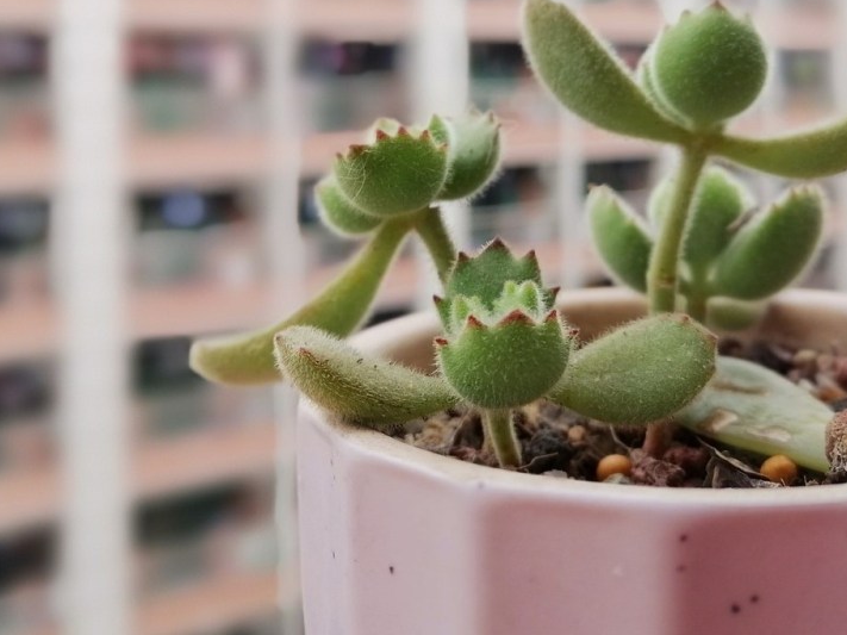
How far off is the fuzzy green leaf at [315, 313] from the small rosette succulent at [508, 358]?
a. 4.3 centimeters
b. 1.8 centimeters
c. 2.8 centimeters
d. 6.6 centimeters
a.
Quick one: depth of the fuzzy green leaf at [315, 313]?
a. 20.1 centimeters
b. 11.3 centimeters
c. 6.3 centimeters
a.
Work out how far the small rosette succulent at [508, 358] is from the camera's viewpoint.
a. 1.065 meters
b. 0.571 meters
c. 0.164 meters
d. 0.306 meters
c.
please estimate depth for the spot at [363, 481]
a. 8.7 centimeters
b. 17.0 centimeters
b.
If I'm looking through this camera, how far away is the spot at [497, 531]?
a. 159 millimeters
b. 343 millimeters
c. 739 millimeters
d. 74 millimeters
a.
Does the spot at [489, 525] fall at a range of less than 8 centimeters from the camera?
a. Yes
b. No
b.
